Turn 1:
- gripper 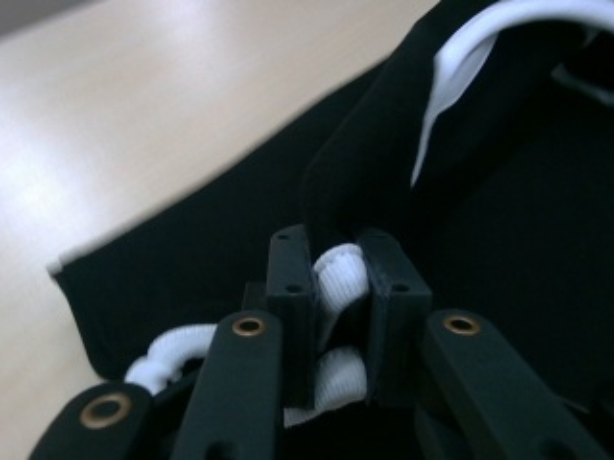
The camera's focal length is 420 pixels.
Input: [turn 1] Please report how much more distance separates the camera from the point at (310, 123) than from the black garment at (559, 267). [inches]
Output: 2.7
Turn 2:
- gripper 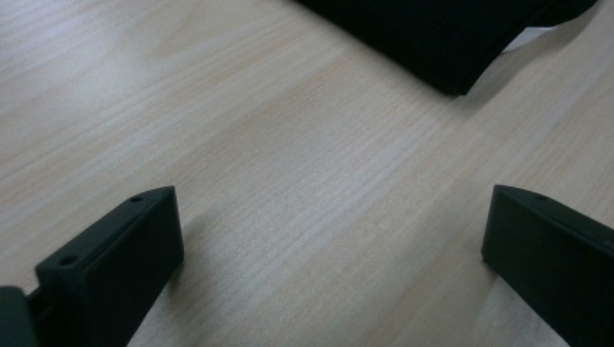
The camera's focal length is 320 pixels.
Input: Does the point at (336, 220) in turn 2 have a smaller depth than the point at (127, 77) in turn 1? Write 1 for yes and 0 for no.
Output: 1
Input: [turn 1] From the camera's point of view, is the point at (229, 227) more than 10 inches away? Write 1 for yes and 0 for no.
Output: 0
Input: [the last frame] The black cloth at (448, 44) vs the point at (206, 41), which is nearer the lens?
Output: black cloth at (448, 44)
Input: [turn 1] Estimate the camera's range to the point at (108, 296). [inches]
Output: 6.9
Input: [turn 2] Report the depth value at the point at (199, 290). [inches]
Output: 3.8
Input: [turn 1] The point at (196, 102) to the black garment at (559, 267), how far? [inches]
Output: 8.9
